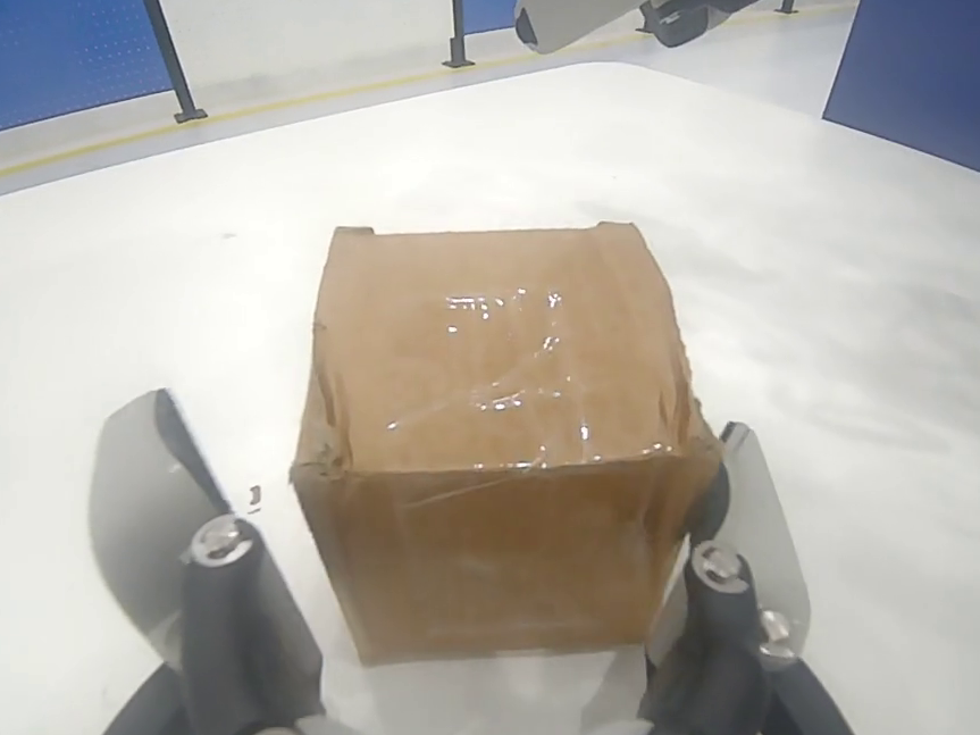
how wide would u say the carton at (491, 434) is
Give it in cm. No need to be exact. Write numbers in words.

seven centimetres

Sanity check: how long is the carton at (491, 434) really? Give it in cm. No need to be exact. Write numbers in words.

eleven centimetres

